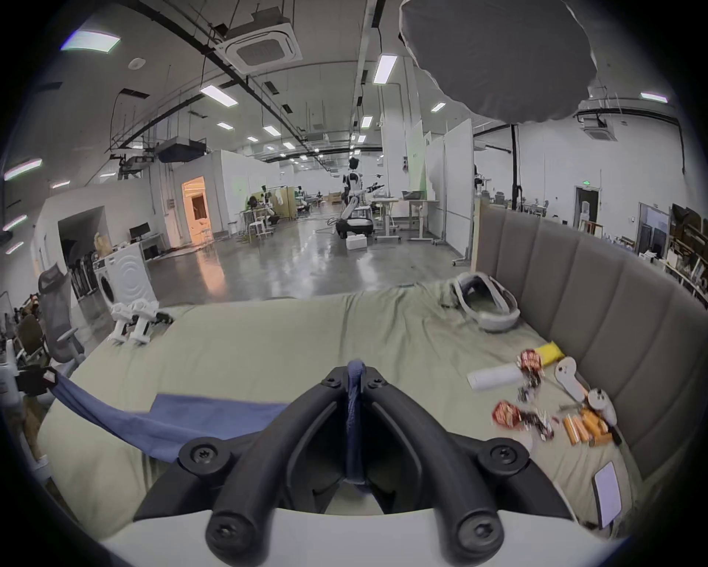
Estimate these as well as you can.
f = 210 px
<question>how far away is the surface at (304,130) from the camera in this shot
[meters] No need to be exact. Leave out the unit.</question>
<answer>5.95</answer>
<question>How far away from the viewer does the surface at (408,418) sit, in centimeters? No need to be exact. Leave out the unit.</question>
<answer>7</answer>
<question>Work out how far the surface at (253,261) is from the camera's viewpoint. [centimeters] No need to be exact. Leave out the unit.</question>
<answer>333</answer>
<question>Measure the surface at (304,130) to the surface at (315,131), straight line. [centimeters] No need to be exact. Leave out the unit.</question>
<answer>38</answer>
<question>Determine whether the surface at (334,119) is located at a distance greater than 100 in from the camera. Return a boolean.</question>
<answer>True</answer>
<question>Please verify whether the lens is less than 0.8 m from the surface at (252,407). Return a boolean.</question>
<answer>True</answer>
